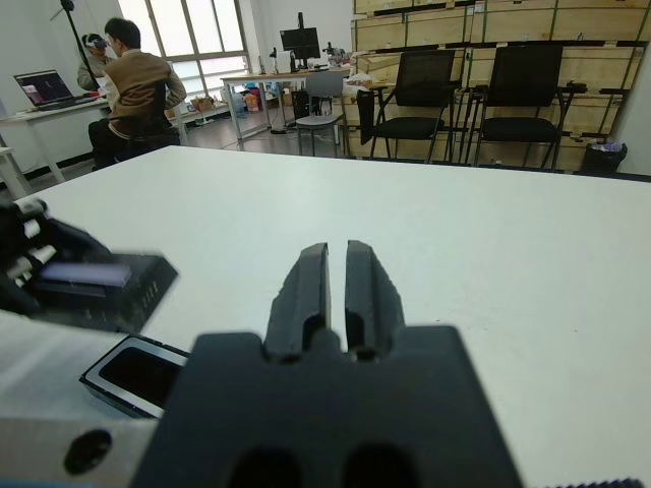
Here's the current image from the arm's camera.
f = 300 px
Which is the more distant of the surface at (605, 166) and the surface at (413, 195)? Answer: The surface at (605, 166)
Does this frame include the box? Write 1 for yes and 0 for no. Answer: 1
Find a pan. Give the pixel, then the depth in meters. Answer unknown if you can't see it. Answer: unknown
